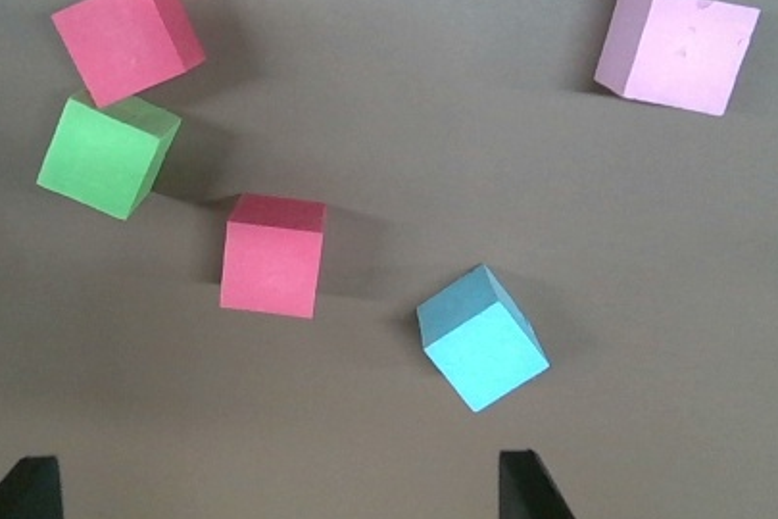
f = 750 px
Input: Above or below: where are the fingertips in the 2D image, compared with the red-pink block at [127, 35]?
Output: Below
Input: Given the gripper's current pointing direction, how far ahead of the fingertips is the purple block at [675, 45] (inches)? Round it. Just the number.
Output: 10
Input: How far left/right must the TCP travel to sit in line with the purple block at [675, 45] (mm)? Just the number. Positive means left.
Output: -206
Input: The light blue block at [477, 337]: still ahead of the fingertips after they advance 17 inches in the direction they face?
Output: No
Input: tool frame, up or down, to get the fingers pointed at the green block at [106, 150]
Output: up
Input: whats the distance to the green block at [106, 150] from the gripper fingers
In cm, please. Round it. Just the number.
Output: 32
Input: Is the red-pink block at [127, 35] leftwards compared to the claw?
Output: Yes
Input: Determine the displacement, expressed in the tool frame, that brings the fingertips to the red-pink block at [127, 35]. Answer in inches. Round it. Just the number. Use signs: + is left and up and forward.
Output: (4, 5, 11)
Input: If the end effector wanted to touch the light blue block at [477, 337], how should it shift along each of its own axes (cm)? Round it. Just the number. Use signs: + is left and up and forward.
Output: (-11, -7, 30)
